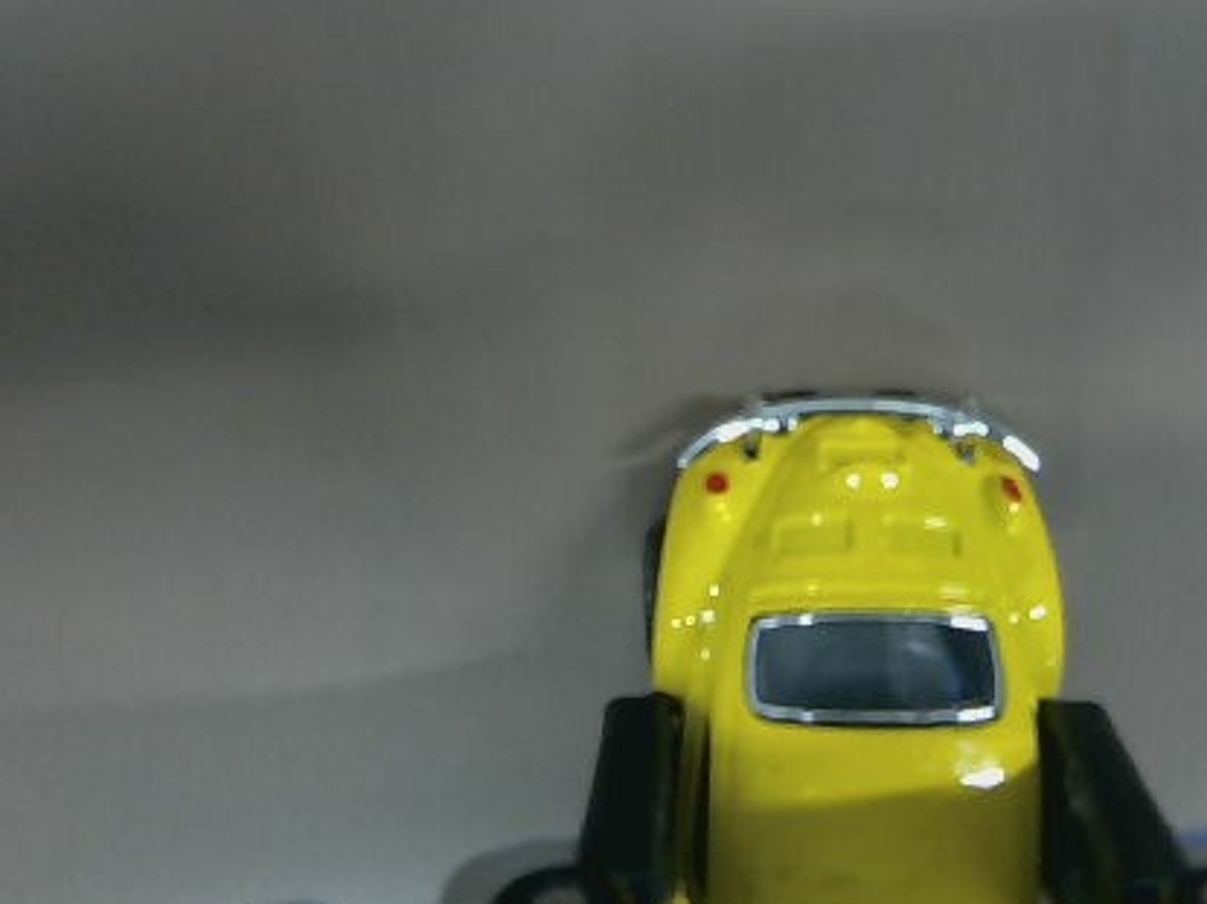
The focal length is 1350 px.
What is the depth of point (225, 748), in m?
0.173
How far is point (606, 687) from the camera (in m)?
0.173
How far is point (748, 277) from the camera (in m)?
0.158
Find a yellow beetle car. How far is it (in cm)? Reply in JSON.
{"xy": [853, 716], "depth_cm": 13.4}
